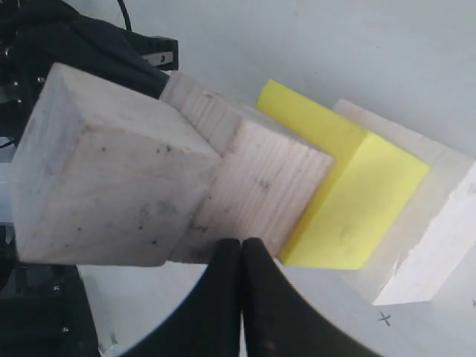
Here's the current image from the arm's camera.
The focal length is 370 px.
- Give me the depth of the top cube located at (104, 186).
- Approx. 8.7 cm
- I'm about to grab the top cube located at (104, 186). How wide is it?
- Approx. 5.3 cm
